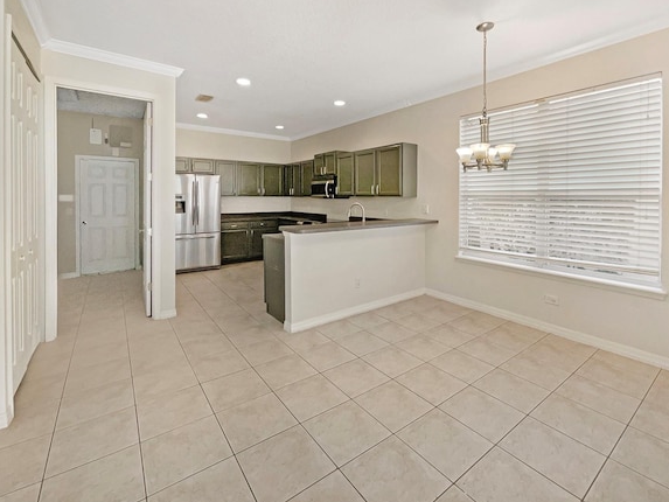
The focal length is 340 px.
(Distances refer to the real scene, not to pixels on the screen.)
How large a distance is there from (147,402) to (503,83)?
445 cm

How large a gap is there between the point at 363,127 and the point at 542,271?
3.61 m

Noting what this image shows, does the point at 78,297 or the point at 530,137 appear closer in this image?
the point at 530,137

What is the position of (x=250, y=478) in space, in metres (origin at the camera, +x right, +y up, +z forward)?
(-0.41, -1.10, 1.71)

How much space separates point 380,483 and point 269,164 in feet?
22.1

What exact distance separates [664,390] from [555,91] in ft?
8.96

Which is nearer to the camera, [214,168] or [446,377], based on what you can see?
[446,377]

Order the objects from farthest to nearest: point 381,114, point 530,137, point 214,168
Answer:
point 214,168 → point 381,114 → point 530,137

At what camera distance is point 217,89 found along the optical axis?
4379mm

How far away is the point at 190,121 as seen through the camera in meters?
6.26

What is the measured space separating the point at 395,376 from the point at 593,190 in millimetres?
2532

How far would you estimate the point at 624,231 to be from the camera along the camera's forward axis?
9.78ft

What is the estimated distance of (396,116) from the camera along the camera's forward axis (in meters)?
5.05

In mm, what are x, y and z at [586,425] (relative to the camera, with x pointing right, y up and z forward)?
(1545, -1065, 2094)

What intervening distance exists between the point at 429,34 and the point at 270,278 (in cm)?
289

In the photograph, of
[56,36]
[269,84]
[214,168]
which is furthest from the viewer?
[214,168]

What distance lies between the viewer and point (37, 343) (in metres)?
3.12

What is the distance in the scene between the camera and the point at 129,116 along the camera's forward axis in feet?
19.5

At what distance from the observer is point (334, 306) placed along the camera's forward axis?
386 centimetres

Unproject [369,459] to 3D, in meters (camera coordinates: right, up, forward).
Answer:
(0.19, -1.09, 1.83)

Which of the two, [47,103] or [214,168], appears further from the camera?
[214,168]

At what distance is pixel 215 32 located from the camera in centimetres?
288

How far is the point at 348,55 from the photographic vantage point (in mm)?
3324
